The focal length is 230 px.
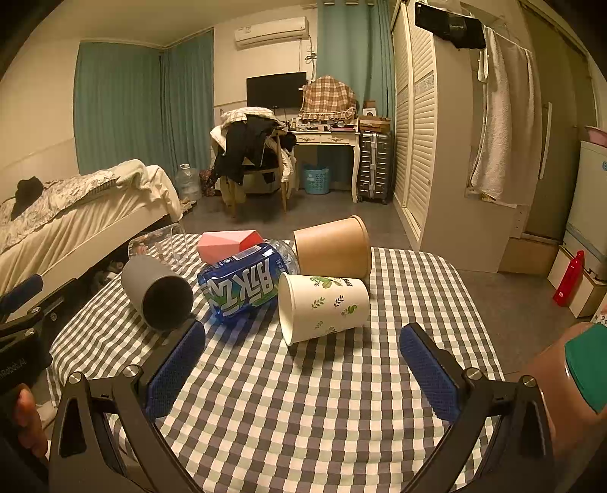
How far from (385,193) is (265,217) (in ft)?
3.898

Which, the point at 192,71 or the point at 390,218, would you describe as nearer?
the point at 390,218

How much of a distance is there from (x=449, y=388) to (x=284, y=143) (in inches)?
78.29

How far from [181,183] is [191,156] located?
0.831 metres

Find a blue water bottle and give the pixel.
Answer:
(246, 282)

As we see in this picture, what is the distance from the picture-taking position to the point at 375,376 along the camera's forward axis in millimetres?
189

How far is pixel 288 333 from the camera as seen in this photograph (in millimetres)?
236

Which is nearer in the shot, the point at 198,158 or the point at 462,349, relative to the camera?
the point at 462,349

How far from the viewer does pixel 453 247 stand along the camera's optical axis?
1.132 meters

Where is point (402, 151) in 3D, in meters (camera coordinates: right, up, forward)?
(0.887, 0.920, 1.822)

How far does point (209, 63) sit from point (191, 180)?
171.8 centimetres

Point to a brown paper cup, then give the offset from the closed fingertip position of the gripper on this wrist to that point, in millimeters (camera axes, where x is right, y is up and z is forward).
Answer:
(334,248), offset (35, 44, 149)

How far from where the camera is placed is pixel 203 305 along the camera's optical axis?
0.277 metres

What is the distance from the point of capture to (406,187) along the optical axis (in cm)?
175.9

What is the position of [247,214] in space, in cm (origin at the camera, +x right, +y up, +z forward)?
(-50.7, 35.6, 204.1)

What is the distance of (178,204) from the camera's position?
1473mm

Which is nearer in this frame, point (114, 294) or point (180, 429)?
point (180, 429)

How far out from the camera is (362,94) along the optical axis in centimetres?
205.0

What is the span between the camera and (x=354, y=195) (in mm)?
2247
